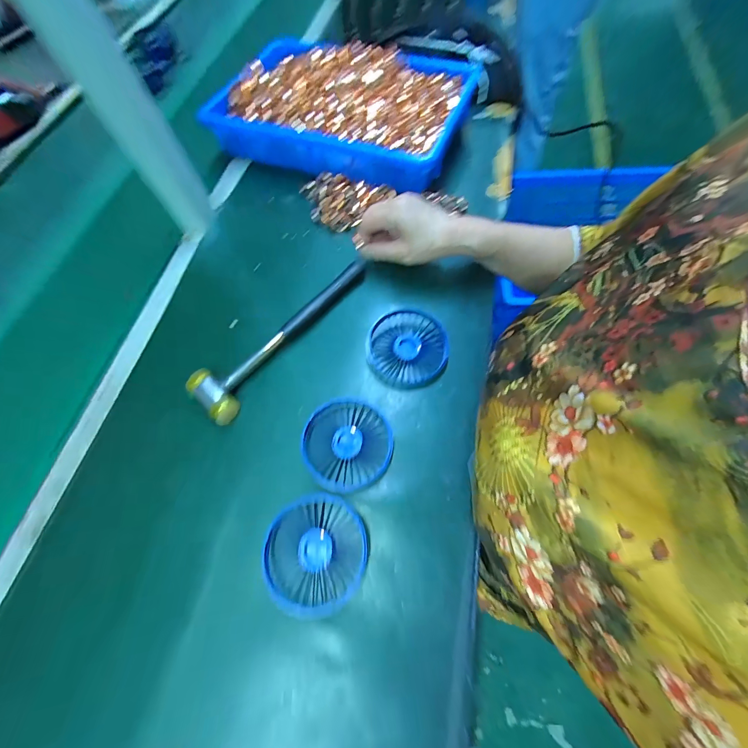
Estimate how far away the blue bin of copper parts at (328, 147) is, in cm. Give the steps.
Edges: (201, 106), (446, 152)
Real span ≈ 38.9 cm
Span in pixels = √((446 - 201)² + (152 - 106)²) = 249 px
Focal length ≈ 310 px
Depth = focal length × real span / span in pixels = 310 × 38.9 / 249 = 48.4 cm
